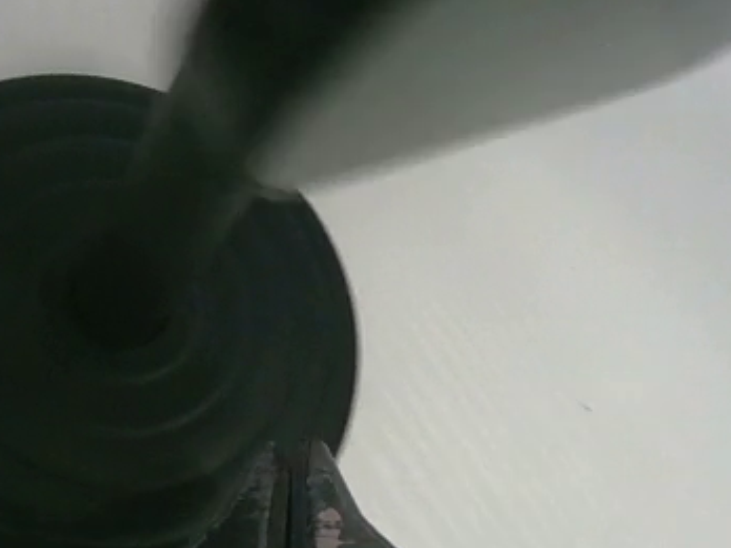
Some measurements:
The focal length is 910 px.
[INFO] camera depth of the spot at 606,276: 27.2 cm
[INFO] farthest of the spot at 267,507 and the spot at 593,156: the spot at 593,156
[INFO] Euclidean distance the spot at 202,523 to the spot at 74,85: 10.0 cm
